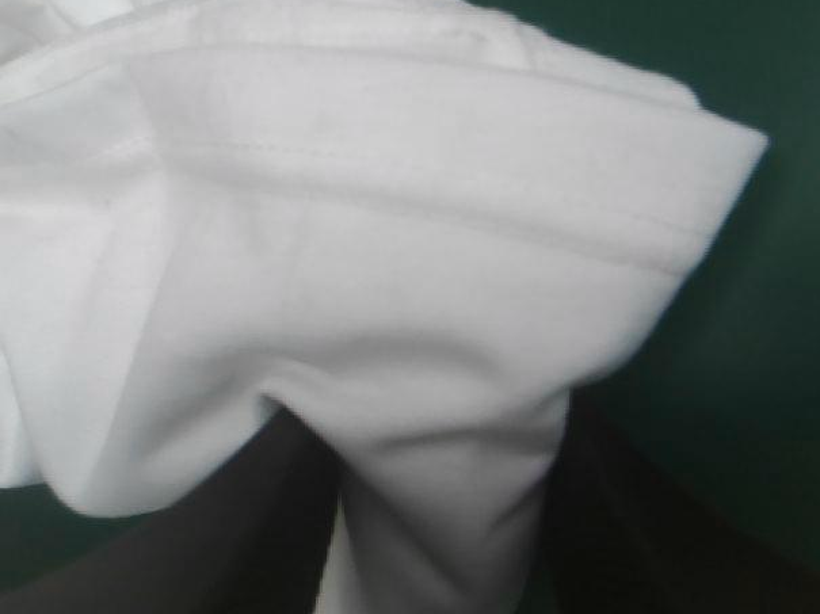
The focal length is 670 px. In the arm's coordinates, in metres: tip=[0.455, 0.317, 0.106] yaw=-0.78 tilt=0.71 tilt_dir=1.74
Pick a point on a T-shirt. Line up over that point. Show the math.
T-shirt: pixel (381, 235)
Spot straight below the gripper: (439, 433)
Offset right in the image ≈ 0.002 m
Offset up in the image ≈ 0.035 m
Image right, in the arm's axes = (cos(yaw), sin(yaw)) = (cos(-0.78), sin(-0.78)) = (0.711, -0.703)
Image up, in the arm's axes = (-sin(yaw), cos(yaw)) = (0.703, 0.711)
Move = offset right * image right + offset up * image up = 0.002 * (0.711, -0.703) + 0.035 * (0.703, 0.711) = (0.026, 0.023) m
Target = tip + move = (0.455, 0.317) + (0.026, 0.023) = (0.481, 0.340) m
Length of the move = sqrt(0.026^2 + 0.023^2) = 0.035 m
Lined up already (within 0.02 m)? 0.035 >= 0.02, so no
